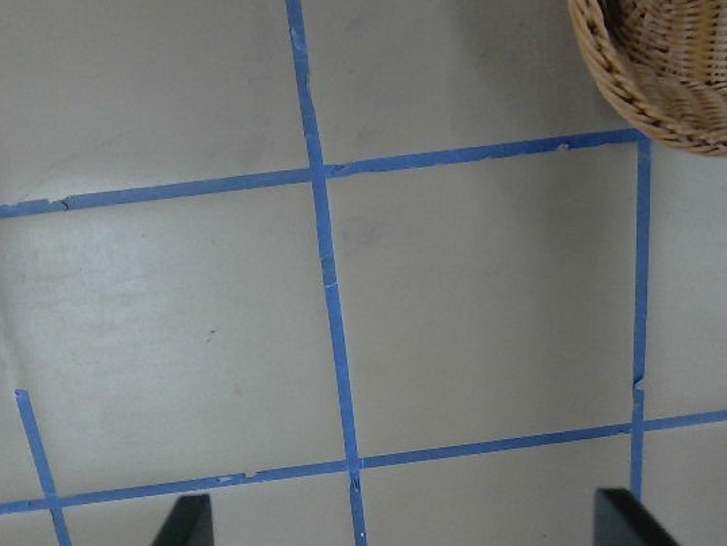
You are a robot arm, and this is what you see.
In this photo, of the spot at x=387, y=538 and the spot at x=156, y=264, the one closer to the camera is the spot at x=156, y=264.
Along the camera's viewing axis, the spot at x=665, y=181 is 467 mm out.
Measured in 3D, the distance from the spot at x=665, y=181 to the spot at x=183, y=133 is 349 mm.
